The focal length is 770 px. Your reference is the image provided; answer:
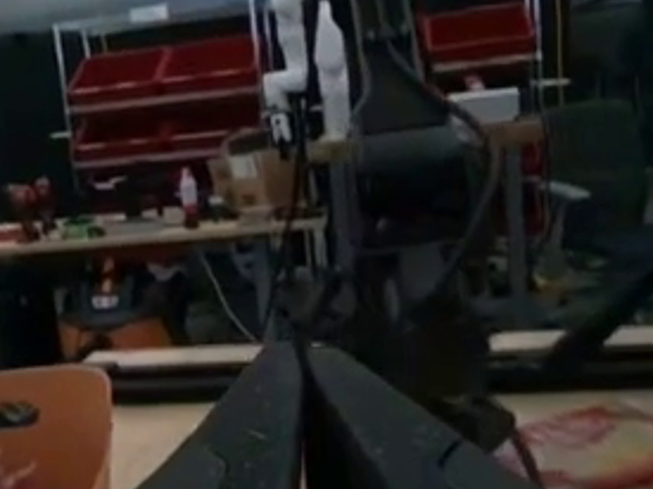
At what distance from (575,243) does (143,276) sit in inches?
72.37

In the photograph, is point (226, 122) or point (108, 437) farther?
point (226, 122)

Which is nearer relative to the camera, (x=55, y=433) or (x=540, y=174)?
(x=55, y=433)

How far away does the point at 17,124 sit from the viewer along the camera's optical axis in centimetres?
363.1

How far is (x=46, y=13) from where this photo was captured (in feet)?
15.669

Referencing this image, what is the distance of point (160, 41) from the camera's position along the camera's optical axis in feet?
11.765

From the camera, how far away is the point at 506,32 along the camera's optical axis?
11.410ft

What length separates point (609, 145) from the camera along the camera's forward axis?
347.2 centimetres

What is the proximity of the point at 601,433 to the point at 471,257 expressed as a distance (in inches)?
8.27

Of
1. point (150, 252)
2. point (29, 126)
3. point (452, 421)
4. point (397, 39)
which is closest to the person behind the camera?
point (452, 421)

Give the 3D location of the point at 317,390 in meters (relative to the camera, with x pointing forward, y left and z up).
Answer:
(0.091, 0.001, -0.017)

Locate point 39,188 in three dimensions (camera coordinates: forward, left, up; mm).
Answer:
(3006, 1164, 226)

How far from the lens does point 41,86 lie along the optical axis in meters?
3.645

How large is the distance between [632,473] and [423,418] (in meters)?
0.526

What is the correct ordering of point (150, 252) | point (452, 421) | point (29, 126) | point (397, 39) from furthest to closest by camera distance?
point (29, 126)
point (150, 252)
point (397, 39)
point (452, 421)

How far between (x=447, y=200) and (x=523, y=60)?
3173 millimetres

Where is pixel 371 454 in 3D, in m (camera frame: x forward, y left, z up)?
(0.073, -0.004, -0.020)

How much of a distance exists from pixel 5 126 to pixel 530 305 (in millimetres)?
2551

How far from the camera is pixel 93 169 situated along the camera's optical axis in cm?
352.4

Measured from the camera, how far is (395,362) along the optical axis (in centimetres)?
46.0

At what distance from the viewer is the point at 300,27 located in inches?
104.63

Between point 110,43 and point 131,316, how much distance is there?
1.563 meters

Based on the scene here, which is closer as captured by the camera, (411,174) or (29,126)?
(411,174)
